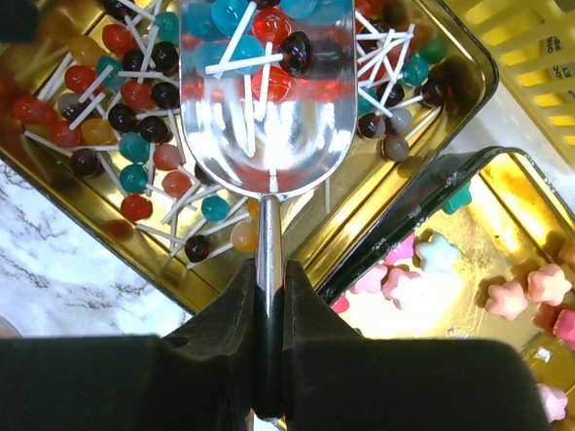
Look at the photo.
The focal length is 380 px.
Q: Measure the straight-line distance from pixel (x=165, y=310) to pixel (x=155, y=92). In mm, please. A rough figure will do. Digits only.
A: 118
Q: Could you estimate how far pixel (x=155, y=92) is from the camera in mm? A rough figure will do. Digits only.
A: 192
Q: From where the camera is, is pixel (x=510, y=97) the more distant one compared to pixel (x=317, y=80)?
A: yes
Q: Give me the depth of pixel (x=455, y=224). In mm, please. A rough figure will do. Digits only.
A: 222
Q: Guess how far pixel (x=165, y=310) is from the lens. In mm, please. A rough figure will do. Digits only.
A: 217
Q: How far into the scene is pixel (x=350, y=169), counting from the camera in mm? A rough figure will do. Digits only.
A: 213
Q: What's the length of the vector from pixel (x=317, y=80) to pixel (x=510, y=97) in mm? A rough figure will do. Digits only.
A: 153
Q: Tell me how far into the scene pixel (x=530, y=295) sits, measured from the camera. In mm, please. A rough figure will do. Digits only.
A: 221
